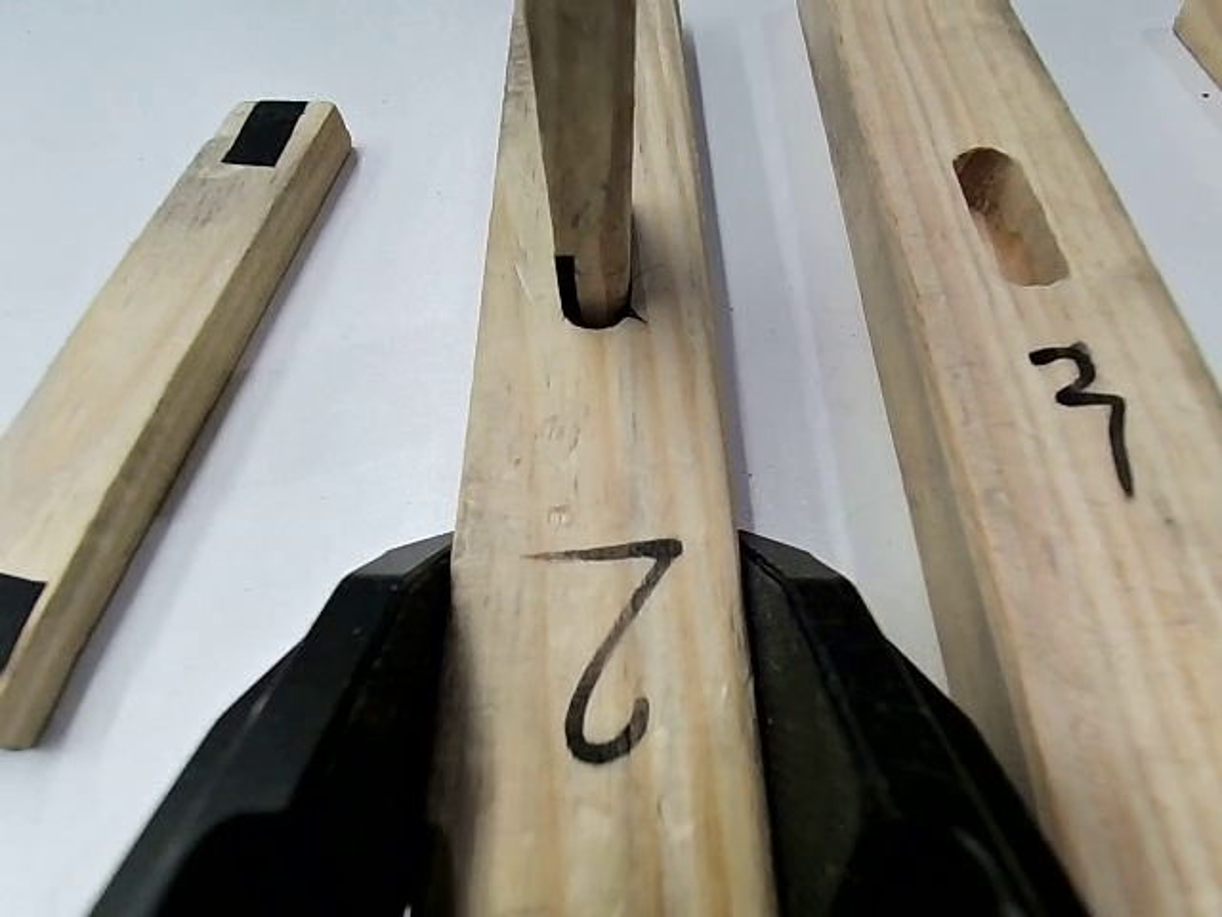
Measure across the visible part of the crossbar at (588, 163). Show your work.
Real size ≈ 1.1 cm
Edge pixels: (541, 165), (630, 163)
Size in pixels = √((630 - 541)² + (165 - 163)²) = 89 px
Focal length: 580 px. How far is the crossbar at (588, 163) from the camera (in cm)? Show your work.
Distance from the camera = focal length × real size / size in pixels = 580 × 1.1 / 89 = 7.2 cm
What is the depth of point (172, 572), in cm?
10.8
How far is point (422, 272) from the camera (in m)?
0.141
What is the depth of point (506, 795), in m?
0.071
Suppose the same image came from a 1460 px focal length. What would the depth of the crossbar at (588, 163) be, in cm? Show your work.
Distance from the camera = focal length × real size / size in pixels = 1460 × 1.1 / 89 = 18.0 cm
